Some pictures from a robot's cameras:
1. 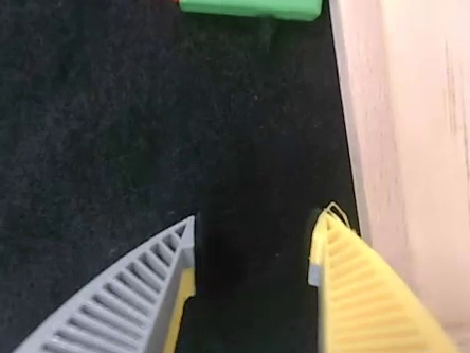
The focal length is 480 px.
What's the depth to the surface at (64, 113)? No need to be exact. About 12 cm.
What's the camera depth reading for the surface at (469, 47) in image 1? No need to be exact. About 13 cm.
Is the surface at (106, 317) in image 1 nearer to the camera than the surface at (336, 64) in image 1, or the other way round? The surface at (106, 317) in image 1.
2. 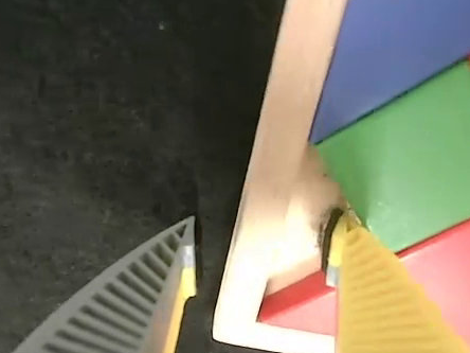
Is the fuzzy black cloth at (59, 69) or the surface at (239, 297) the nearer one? The fuzzy black cloth at (59, 69).
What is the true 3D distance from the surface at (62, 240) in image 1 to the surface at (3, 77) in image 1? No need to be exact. About 4 cm.
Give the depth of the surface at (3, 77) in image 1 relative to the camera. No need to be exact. About 12 cm.
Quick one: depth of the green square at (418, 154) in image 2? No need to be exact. About 11 cm.
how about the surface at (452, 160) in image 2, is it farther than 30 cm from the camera No.
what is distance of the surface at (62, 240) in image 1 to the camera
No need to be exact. About 13 cm.
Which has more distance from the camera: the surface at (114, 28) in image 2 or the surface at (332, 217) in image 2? The surface at (332, 217) in image 2.
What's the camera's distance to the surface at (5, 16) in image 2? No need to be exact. About 10 cm.
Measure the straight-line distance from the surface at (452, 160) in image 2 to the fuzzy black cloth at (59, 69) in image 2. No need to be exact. About 9 cm.
